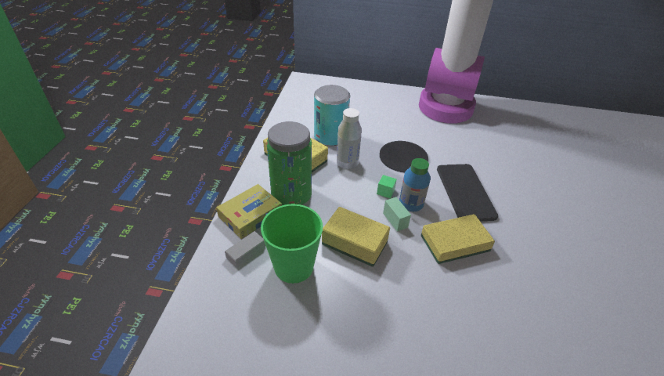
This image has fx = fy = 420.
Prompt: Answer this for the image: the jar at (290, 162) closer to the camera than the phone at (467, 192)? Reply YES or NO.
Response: YES.

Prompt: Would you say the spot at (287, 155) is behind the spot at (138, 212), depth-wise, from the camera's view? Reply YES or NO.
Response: NO.

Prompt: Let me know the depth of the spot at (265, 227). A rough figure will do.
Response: 61 cm.

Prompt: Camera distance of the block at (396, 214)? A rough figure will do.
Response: 72 cm.

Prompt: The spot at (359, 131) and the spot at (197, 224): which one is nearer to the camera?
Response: The spot at (359, 131).

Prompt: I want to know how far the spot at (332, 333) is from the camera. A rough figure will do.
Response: 59 cm.

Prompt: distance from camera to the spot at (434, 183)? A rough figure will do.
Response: 83 cm.

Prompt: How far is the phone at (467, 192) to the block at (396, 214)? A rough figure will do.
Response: 17 cm.

